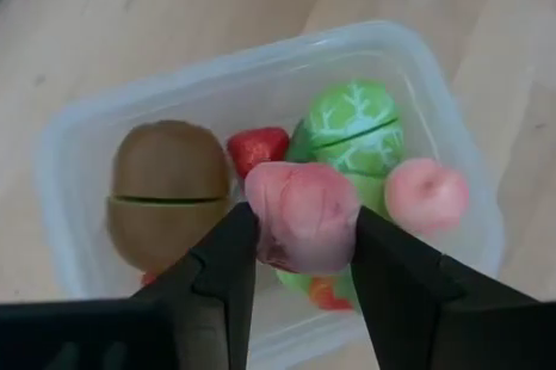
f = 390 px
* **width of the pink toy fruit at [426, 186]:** 3.3 cm
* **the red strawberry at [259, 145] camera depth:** 17.2 cm
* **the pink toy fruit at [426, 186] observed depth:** 15.8 cm
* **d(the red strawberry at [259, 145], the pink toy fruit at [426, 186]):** 7.3 cm
